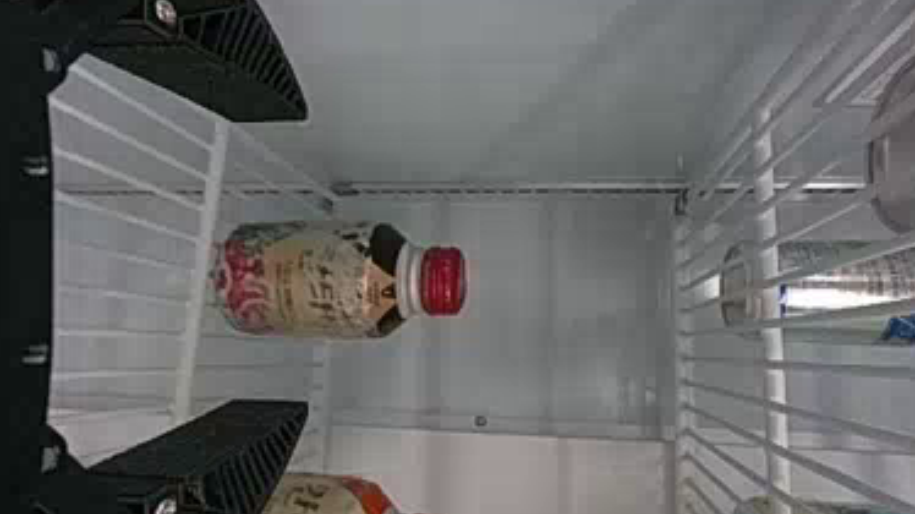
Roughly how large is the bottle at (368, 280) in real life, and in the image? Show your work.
Actual span ≈ 13.2 cm
Edges: (214, 280), (466, 280)
Span in the image = 466 − 214 = 252 px
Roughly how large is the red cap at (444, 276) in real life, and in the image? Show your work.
Actual span ≈ 3.5 cm
Edges: (444, 248), (444, 314)
Span in the image = 314 − 248 = 66 px
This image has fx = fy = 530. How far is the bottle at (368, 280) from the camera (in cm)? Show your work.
Depth = focal length × actual span ÷ span in the image = 530 × 13.2 ÷ 252 = 27.8 cm
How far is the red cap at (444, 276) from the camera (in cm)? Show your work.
Depth = focal length × actual span ÷ span in the image = 530 × 3.5 ÷ 66 = 28.1 cm
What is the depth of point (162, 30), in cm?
11.2
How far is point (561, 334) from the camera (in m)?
0.429
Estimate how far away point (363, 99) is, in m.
0.282
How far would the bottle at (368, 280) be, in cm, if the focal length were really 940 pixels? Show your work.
Depth = focal length × actual span ÷ span in the image = 940 × 13.2 ÷ 252 = 49.2 cm
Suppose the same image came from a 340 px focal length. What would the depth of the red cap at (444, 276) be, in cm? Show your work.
Depth = focal length × actual span ÷ span in the image = 340 × 3.5 ÷ 66 = 18.0 cm
